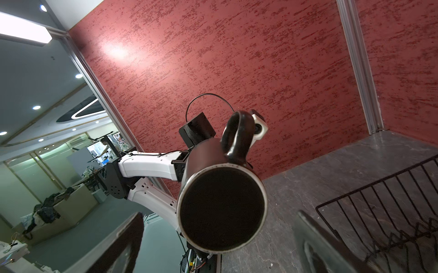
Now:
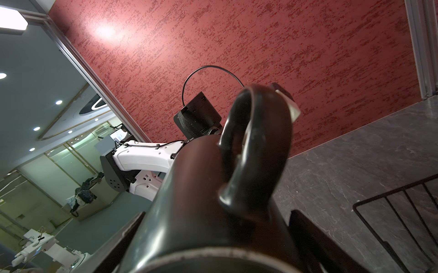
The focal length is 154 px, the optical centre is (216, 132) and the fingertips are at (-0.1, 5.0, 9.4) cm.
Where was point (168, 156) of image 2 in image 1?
[169, 162]
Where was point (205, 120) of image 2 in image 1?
[203, 134]
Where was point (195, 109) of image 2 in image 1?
[197, 124]
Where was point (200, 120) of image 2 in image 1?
[200, 134]
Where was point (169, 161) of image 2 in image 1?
[169, 166]
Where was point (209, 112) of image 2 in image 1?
[208, 128]
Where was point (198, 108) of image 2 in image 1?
[199, 124]
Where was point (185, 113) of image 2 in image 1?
[190, 126]
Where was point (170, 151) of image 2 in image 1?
[170, 158]
